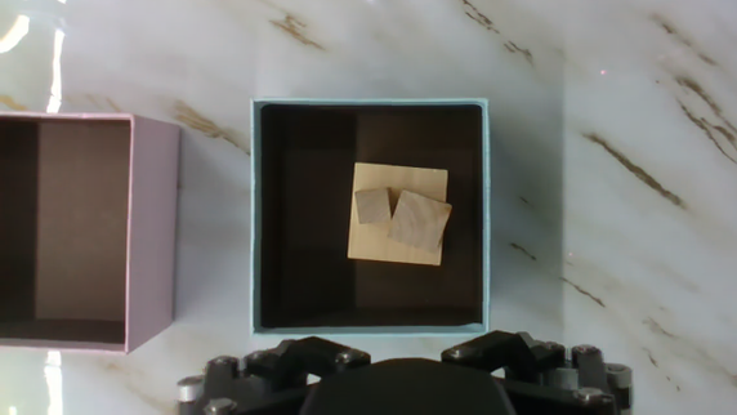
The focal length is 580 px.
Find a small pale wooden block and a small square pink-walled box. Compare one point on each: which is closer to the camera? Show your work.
Small pale wooden block: at (370, 197), depth ~ 34.7 cm
Small square pink-walled box: at (86, 163), depth ~ 41.5 cm
Compare the depths: 34.7 < 41.5
Closer to the camera: small pale wooden block
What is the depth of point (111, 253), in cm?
41.6
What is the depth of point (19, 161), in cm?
41.4
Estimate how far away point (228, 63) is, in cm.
41.9
